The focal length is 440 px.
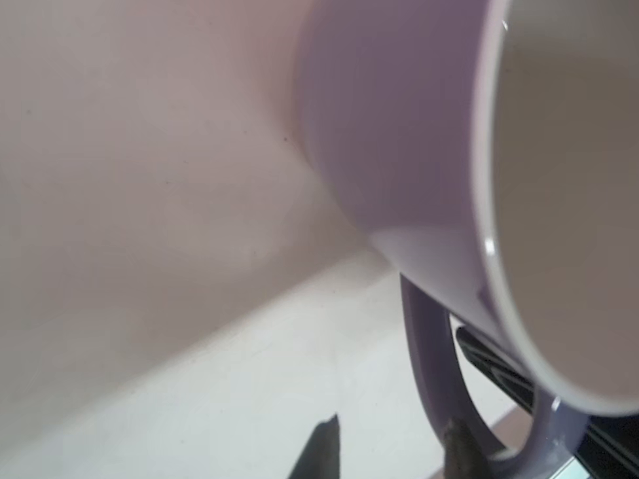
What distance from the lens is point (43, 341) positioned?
11.9 centimetres

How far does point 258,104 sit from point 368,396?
9.9 cm

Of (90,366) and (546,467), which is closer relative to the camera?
(546,467)

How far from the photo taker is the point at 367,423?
16.1cm

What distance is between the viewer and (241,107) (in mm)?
116

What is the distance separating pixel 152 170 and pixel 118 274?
25 mm

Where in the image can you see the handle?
(425,364)

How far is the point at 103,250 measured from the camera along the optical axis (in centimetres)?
11.6

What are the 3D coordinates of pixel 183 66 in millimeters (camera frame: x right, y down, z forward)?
(-31, -39, 108)

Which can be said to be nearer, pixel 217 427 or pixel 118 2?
pixel 118 2

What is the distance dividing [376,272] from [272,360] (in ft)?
0.13

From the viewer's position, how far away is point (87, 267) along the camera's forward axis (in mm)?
116

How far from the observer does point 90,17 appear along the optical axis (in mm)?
100

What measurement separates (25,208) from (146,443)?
66mm

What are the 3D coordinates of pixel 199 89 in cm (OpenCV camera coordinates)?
(-2.8, -3.5, 11.1)

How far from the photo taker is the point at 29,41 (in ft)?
0.32

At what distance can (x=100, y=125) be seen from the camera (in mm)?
107

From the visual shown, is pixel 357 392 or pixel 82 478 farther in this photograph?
pixel 357 392
